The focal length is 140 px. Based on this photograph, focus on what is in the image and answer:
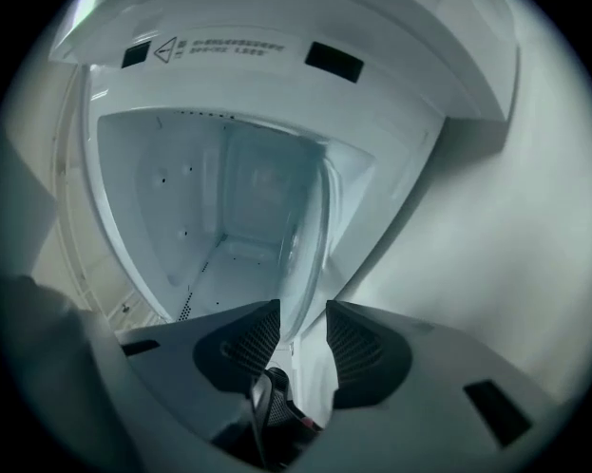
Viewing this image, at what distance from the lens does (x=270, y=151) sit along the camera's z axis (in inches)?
10.08

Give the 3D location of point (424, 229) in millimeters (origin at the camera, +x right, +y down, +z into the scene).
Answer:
(81, -4, 73)

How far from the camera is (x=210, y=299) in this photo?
24.5 centimetres

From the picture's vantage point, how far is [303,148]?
0.826 ft

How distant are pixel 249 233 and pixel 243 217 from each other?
4.9 centimetres

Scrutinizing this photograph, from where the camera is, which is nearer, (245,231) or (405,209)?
(405,209)

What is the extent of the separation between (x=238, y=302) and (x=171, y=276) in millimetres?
137

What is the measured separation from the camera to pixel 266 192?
0.31 m

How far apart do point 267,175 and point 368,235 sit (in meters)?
0.26

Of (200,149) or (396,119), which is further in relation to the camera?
(200,149)

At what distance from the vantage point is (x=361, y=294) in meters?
0.12

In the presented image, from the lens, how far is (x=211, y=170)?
246mm

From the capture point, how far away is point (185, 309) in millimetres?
204

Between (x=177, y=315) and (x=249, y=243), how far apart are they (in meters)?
0.24

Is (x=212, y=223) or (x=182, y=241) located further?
(x=212, y=223)

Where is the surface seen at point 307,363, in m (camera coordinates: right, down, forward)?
(0.017, 0.199, 0.183)

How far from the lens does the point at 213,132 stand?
19.1 centimetres
